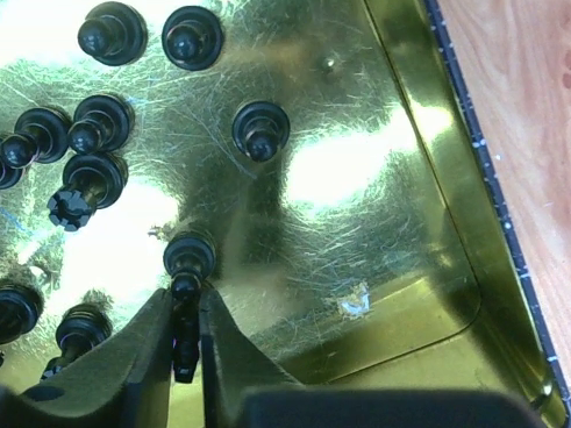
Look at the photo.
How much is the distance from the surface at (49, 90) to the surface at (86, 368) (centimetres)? 8.4 cm.
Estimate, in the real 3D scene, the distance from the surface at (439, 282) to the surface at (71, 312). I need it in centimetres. 11.8 cm.
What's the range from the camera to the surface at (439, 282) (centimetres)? 16.1 cm.
